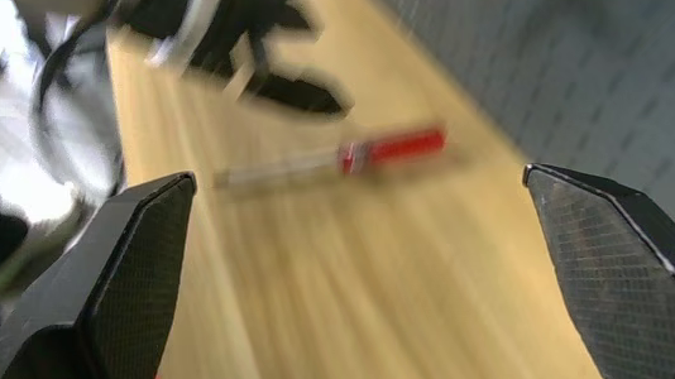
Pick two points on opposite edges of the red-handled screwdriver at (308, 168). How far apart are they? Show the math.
Actual size ≈ 16.4 cm
Opposite edges: (234, 185), (445, 137)
Size in pixels = sqrt((445 - 234)^2 + (185 - 137)^2) = 216 px
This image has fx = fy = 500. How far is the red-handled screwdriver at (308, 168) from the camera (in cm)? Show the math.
Depth = focal length * actual size / size in pixels = 500 * 16.4 / 216 = 38.0 cm
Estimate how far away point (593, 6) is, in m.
0.271
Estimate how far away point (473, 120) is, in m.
0.403
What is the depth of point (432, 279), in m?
0.308
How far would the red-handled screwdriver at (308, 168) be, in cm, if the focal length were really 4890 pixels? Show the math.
Depth = focal length * actual size / size in pixels = 4890 * 16.4 / 216 = 371.3 cm
